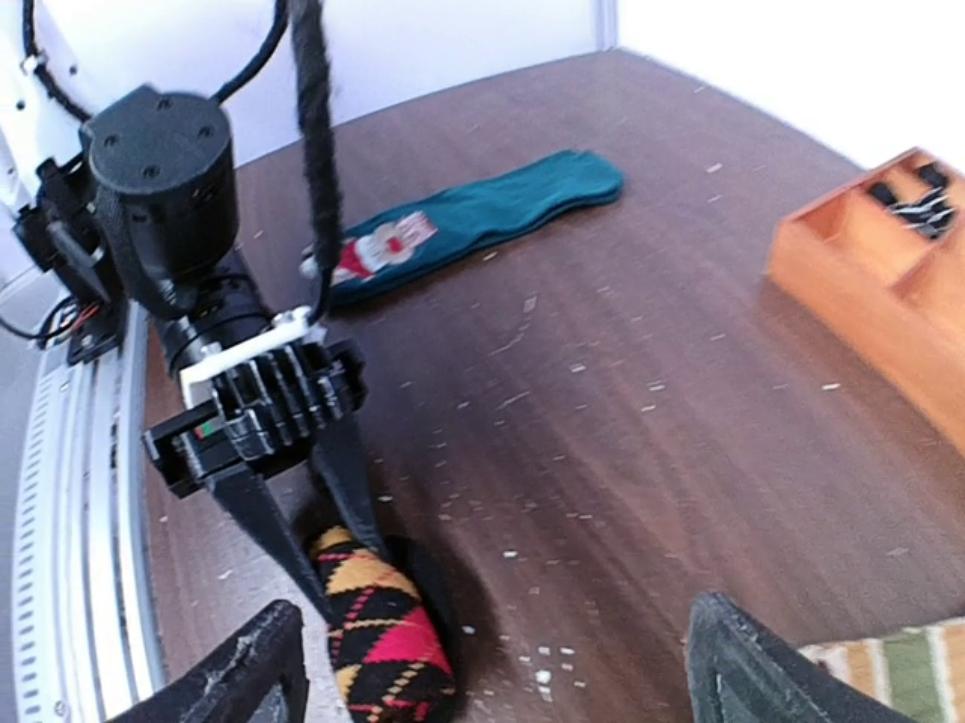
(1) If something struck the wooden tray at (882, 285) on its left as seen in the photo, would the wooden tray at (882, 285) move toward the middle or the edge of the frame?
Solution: The edge
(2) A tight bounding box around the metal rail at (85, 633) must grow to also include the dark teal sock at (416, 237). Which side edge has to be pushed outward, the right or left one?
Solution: Right
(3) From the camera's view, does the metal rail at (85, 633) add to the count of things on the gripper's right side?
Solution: No
